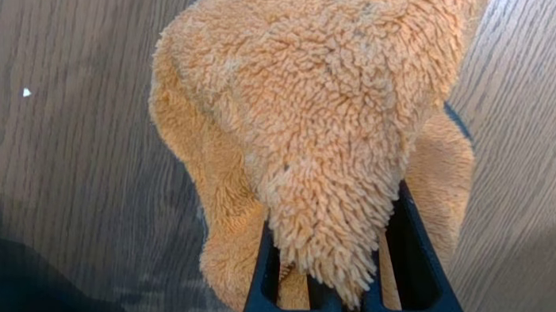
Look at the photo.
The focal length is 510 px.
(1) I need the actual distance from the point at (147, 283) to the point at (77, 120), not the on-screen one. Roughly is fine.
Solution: A straight line from the point at (147, 283) to the point at (77, 120) would be 18 cm long.
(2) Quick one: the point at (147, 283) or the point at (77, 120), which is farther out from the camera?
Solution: Checking the point at (77, 120) against the point at (147, 283), the farther from the camera turns out to be the point at (147, 283).
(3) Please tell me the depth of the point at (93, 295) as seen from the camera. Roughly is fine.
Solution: The distance from the camera to the point at (93, 295) comes out to 53 cm.
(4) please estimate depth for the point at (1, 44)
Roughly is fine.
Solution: The z-distance from the camera to the point at (1, 44) is 43 cm.
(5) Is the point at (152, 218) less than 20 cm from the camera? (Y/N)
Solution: N
